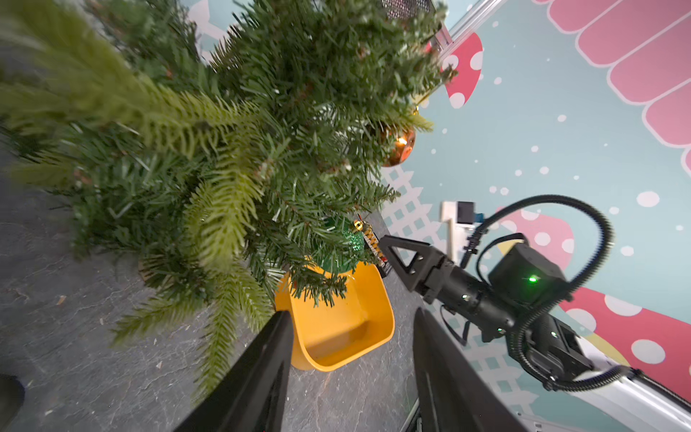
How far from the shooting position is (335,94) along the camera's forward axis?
0.448 feet

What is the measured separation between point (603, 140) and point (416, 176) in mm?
438

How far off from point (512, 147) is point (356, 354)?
0.627 meters

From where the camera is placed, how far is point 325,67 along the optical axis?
0.447ft

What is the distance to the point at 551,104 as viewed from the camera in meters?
0.600

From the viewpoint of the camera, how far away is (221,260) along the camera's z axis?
98mm

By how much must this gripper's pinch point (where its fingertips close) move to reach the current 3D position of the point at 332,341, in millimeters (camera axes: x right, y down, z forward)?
(-29, 175, 349)

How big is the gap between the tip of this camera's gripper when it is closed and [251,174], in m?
0.081

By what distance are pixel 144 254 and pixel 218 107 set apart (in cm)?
8.5

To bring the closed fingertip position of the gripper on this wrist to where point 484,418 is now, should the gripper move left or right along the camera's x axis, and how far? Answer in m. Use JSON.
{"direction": "right", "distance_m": 0.028}

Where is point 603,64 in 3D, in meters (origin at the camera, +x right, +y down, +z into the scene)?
(0.575, -0.306, 0.544)

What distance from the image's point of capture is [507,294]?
309mm

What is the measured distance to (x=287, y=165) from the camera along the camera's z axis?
0.119 metres

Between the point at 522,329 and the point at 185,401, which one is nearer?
the point at 185,401

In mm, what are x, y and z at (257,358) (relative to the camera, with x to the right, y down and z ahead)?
(-28, 43, 74)

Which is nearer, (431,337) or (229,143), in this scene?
(431,337)

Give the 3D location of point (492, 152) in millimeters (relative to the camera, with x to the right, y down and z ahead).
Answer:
(403, -150, 679)

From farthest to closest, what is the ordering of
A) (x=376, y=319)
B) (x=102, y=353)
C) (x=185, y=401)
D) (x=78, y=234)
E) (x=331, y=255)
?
(x=376, y=319) > (x=185, y=401) > (x=102, y=353) > (x=331, y=255) > (x=78, y=234)

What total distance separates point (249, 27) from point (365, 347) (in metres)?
0.425

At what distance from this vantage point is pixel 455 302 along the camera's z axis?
332 mm

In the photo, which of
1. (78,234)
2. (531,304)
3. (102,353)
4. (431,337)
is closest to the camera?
(431,337)

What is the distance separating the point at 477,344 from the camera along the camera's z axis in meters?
0.717

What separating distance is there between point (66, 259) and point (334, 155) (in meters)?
0.325

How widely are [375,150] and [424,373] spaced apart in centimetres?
10.5

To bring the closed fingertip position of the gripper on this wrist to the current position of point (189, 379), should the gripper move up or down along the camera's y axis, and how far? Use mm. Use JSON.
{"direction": "down", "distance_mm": 132}

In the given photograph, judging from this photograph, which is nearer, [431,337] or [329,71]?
[431,337]

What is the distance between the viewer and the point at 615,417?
268 mm
